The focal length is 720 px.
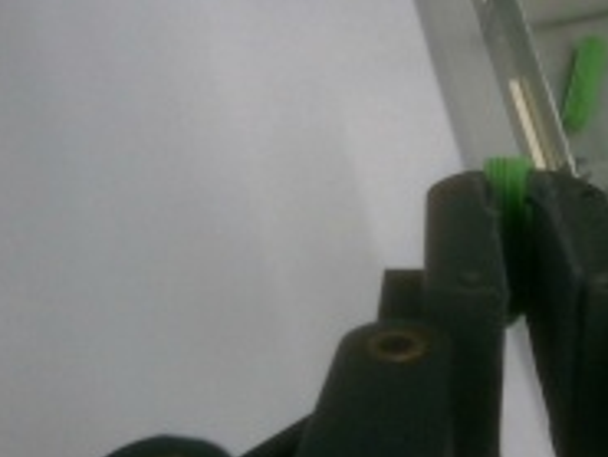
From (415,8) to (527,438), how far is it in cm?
11.5

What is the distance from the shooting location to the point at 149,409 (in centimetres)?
18.2

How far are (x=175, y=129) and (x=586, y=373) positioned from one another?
14.5cm

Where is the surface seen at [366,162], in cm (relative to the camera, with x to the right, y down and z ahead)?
(1.6, -1.7, 18.4)

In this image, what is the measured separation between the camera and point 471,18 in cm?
18.7

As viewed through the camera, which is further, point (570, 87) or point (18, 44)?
point (18, 44)

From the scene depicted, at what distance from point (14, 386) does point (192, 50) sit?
9.2cm

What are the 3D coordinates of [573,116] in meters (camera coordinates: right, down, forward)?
(0.070, -0.029, 0.175)

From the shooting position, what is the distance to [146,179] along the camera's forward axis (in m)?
0.19

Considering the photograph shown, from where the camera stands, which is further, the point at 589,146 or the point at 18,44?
the point at 18,44

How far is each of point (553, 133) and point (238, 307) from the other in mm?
88

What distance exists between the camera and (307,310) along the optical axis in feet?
0.59

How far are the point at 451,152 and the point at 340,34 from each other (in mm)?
44

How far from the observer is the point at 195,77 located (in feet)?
0.63

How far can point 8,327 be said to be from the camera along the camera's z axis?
0.19 meters

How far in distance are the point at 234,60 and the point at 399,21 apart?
0.147 ft

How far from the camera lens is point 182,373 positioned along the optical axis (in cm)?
18.2

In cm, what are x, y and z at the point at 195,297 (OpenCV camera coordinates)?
(-2.5, 1.7, 18.5)

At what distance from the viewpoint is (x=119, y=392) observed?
0.18 m

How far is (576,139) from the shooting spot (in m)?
0.18
